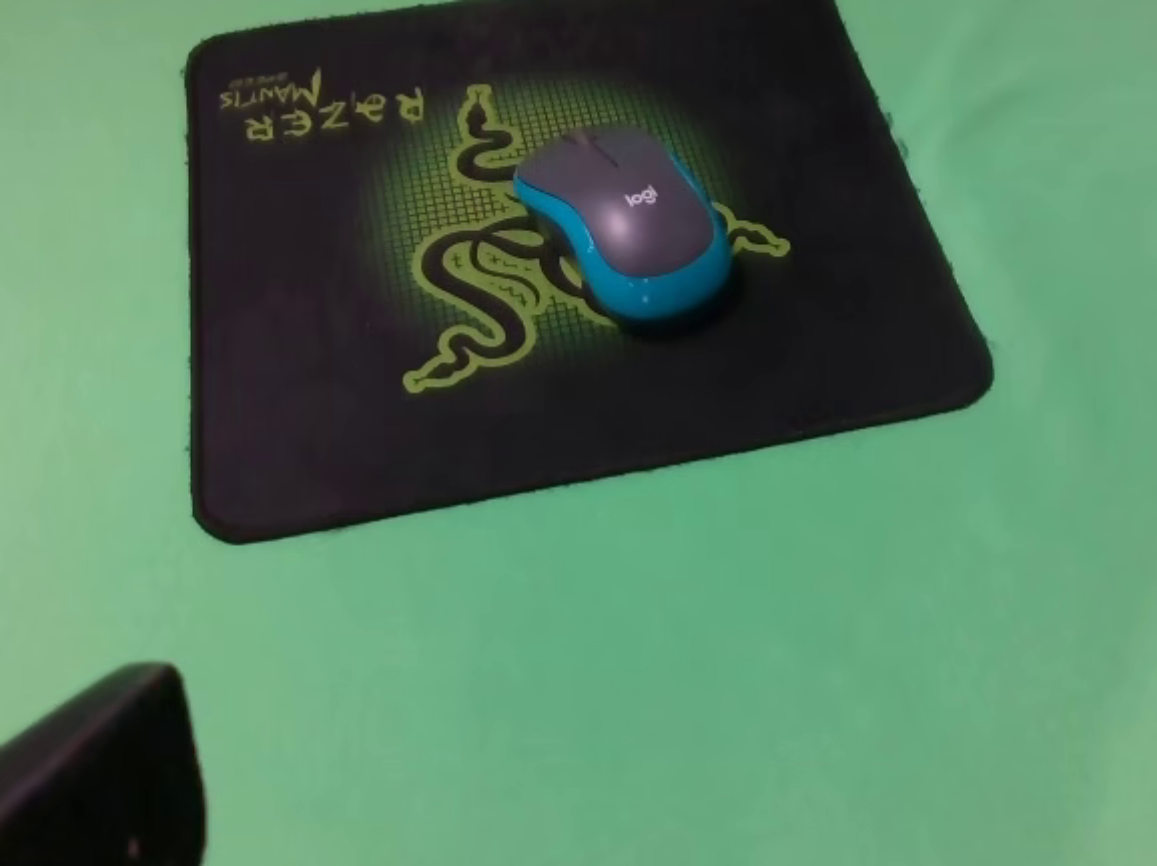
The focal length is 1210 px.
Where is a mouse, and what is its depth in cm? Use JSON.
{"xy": [644, 231], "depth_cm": 41.6}
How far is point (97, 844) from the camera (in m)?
0.102
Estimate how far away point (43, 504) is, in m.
0.398
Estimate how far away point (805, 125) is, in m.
0.492
